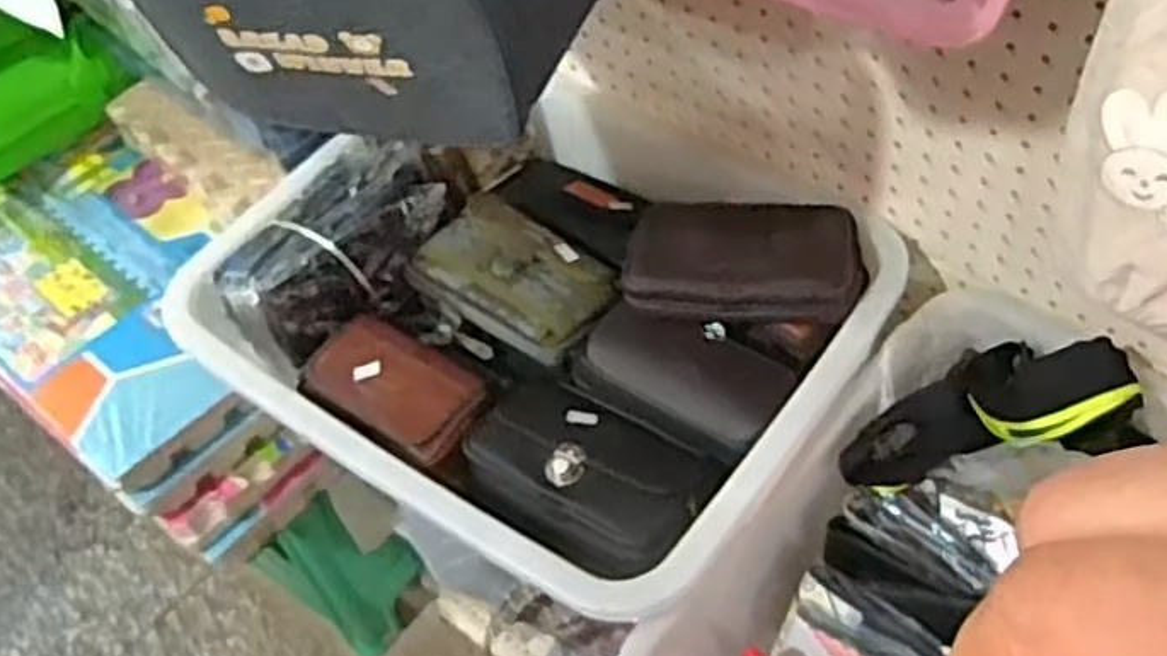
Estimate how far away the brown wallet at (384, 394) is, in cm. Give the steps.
Endpoints: (323, 343), (468, 434)
True span ~ 13.6 cm
Span in pixels = sqrt((468 - 323)**2 + (434 - 343)**2) = 171 px
Focal length ~ 1040 px
Depth = focal length * true span / span in pixels = 1040 * 13.6 / 171 = 82.7 cm
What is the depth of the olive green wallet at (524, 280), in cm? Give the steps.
Endpoints: (430, 237), (584, 337)
True span ~ 15.6 cm
Span in pixels = sqrt((584 - 430)**2 + (337 - 237)**2) = 184 px
Depth = focal length * true span / span in pixels = 1040 * 15.6 / 184 = 88.2 cm
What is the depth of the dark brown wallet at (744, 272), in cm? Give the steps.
Endpoints: (623, 262), (866, 267)
True span ~ 19.8 cm
Span in pixels = sqrt((866 - 623)**2 + (267 - 262)**2) = 243 px
Depth = focal length * true span / span in pixels = 1040 * 19.8 / 243 = 84.7 cm
